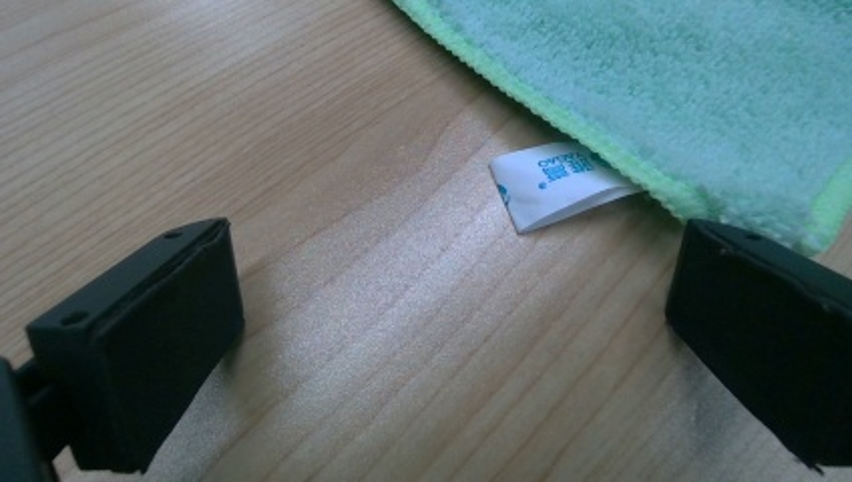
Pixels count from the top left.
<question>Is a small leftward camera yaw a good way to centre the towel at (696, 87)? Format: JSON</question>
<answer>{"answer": "no"}</answer>
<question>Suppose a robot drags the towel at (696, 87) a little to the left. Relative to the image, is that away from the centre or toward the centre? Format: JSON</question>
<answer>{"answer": "toward the centre"}</answer>
